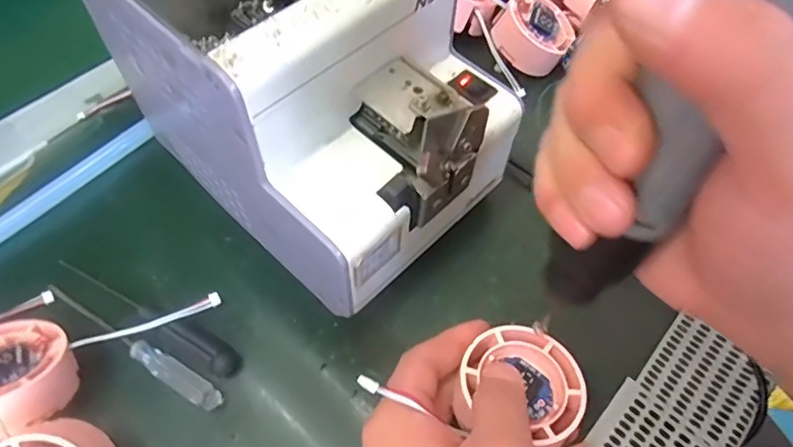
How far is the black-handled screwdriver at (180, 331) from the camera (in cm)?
28.6
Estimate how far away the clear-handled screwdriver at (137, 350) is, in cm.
27.8
